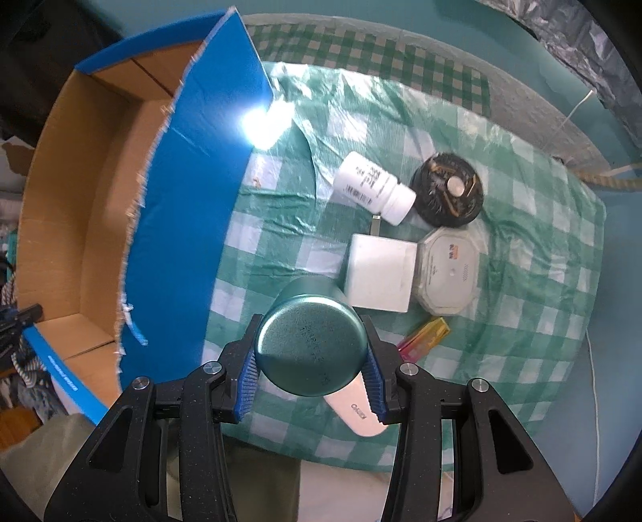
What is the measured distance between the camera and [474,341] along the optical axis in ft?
0.603

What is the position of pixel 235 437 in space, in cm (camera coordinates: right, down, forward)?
(-8.1, 19.1, 20.6)

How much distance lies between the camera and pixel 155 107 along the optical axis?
0.208 m

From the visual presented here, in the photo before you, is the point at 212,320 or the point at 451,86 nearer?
the point at 212,320

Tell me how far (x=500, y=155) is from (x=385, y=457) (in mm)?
332

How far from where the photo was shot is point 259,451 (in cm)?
20.3

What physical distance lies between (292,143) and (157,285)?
0.510 feet

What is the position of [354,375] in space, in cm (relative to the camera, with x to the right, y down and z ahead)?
(1.8, 4.8, 9.3)

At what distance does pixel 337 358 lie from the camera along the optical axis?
0.297ft

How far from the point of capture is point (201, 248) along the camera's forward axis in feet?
0.521

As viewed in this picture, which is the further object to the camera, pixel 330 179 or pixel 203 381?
pixel 330 179

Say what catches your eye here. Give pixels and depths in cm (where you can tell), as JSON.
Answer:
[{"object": "teal metal can", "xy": [311, 345], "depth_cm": 9.0}, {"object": "green checked cloth", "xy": [522, 322]}, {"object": "white oval gadget", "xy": [357, 412], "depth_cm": 16.9}, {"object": "amber lighter", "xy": [426, 338], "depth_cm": 18.0}]

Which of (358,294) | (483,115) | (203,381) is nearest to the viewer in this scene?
(203,381)

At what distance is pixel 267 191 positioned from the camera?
199mm

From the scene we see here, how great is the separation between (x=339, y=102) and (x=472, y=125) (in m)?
0.134

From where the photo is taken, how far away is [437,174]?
16.1cm

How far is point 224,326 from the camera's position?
205 millimetres

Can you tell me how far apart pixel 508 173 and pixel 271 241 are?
23.9 cm
